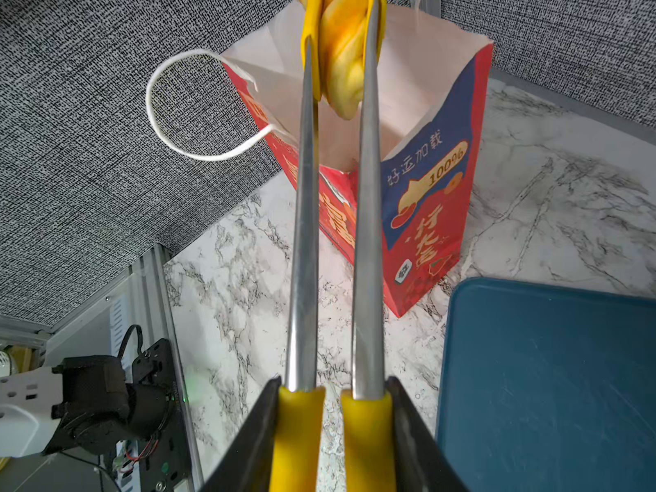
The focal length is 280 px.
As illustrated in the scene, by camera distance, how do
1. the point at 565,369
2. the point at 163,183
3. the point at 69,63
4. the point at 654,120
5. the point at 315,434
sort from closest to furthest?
the point at 315,434 → the point at 565,369 → the point at 654,120 → the point at 69,63 → the point at 163,183

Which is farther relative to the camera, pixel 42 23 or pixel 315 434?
pixel 42 23

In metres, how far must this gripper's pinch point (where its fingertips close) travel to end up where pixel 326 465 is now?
0.291

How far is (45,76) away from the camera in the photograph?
37.3 centimetres

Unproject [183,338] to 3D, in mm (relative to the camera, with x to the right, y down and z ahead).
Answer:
(-245, 145, 477)

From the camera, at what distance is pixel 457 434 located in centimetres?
28.6

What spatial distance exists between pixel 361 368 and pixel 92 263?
0.687 m

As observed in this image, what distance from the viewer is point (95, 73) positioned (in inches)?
15.60

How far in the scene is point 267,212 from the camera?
539 millimetres

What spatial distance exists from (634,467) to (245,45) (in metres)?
0.483

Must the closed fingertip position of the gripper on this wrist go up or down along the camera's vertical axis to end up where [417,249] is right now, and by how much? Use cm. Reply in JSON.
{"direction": "up", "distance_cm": 4.6}

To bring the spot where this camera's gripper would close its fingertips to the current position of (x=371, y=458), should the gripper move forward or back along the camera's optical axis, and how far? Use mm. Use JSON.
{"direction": "back", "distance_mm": 25}

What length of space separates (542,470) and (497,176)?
0.324 metres

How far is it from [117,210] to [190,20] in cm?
33.9

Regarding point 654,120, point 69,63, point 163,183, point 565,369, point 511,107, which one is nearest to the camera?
point 565,369

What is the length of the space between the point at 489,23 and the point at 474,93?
17.85 inches

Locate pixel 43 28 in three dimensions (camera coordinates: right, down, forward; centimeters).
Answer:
(-35.9, -25.6, 34.6)

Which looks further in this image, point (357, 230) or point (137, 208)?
point (137, 208)

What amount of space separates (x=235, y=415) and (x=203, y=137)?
0.449m

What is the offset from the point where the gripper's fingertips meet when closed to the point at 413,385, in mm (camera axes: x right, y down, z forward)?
(98, 103, 227)

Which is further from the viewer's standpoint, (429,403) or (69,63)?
(69,63)

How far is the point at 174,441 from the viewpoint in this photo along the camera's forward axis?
0.391 meters

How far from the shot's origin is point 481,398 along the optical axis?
0.292 m

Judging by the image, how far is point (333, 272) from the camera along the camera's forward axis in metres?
0.427

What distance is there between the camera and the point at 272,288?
1.494 feet

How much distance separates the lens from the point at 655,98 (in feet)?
1.068

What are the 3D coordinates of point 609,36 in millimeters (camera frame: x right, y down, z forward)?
(358, -248, 335)
